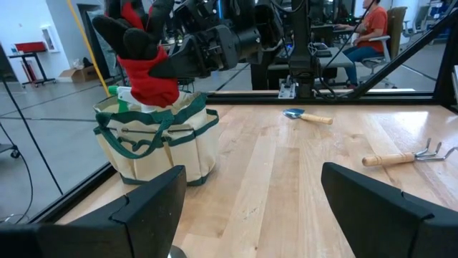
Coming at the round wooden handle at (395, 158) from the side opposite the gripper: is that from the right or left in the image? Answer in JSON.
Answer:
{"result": "right"}
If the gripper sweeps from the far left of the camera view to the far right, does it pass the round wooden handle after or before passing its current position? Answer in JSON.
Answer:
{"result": "after"}
